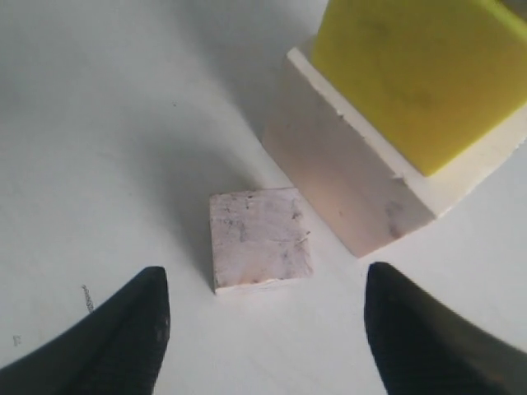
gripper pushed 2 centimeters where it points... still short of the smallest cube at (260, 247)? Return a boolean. true
